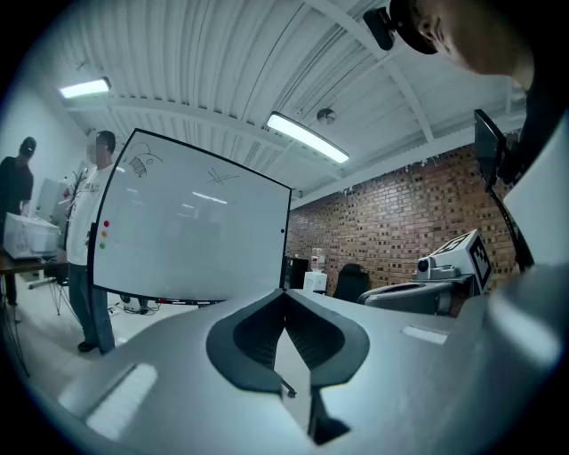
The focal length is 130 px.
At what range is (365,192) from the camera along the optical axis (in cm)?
201.3

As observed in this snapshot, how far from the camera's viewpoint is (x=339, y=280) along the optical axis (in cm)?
195.7

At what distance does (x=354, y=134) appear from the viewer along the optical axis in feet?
5.418

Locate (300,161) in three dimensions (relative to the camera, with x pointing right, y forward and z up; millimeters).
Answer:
(309, 2461, 1224)

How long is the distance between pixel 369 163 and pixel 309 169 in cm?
117.5

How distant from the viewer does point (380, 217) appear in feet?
5.663

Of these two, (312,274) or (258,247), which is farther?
(312,274)

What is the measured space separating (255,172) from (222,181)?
0.835 ft

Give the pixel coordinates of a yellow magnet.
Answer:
(106, 234)

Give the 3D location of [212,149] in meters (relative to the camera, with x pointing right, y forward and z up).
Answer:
(-1.421, 2.304, 1.490)

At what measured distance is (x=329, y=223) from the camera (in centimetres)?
263.9

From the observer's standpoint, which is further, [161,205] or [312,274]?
[312,274]

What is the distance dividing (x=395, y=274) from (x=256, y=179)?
195.4 cm

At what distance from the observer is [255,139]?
1814mm

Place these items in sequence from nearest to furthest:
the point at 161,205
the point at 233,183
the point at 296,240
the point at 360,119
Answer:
the point at 161,205, the point at 233,183, the point at 360,119, the point at 296,240

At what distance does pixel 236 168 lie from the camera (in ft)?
2.746

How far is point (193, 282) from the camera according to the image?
62.2 centimetres

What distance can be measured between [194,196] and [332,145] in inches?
63.31
